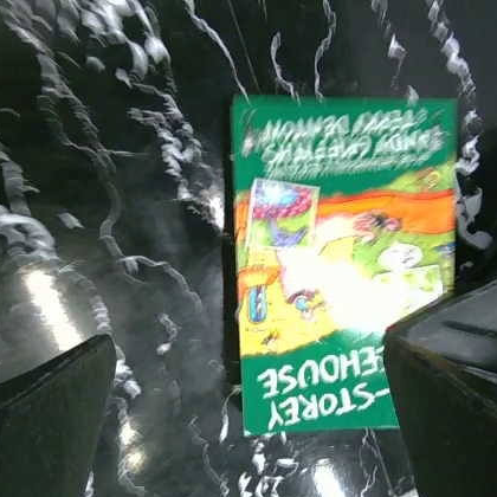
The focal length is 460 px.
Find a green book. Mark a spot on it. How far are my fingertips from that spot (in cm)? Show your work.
Where the fingertips would meet: pixel (253, 348), depth ≈ 14.9 cm
Green book: pixel (346, 180), depth ≈ 27.1 cm
Forward = object depth − fingertip depth = 27.1 − 14.9 = 12.2 cm
Right of the fingertips ≈ 5.3 cm
Down from the fingertips ≈ -8.3 cm
Straight-line distance = √(forward² + right² + down²) = √(12.2² + 5.3² + (-8.3)²) = 15.7 cm
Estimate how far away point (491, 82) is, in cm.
30.7
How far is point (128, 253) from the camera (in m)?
0.277
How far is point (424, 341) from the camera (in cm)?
26.4
